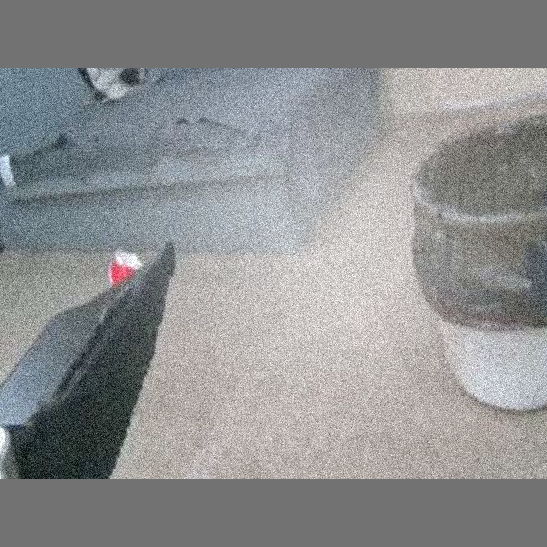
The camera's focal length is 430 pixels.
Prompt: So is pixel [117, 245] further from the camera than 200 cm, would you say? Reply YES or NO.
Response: NO.

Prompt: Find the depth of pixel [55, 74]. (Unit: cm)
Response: 188 cm.

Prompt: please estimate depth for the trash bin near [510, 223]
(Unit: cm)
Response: 48 cm.

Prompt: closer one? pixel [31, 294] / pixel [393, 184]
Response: Pixel [393, 184].

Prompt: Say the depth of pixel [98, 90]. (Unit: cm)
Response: 190 cm.

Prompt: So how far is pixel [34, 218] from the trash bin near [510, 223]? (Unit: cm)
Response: 166 cm.

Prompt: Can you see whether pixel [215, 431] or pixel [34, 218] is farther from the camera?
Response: Pixel [34, 218].

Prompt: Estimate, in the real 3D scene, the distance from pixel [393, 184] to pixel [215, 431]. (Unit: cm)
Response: 78 cm.

